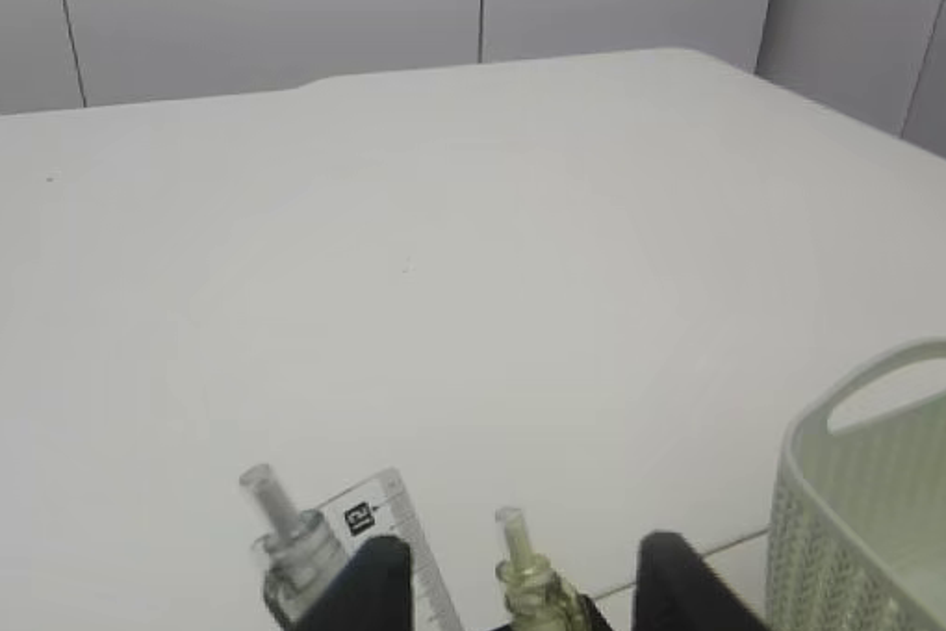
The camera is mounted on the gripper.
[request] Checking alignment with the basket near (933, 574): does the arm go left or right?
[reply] right
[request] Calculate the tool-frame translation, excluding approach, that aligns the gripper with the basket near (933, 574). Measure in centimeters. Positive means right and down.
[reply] 15.9, 13.0
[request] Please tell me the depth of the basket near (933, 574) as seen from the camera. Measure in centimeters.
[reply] 35.2
